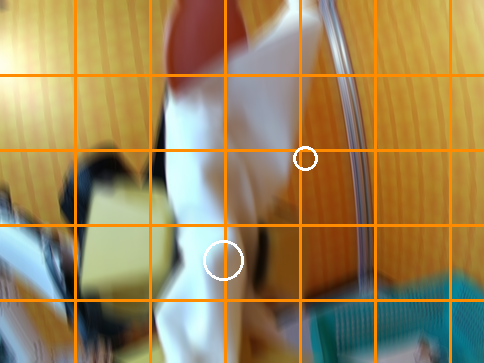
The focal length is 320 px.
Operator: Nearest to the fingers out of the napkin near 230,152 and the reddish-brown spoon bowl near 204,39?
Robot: napkin
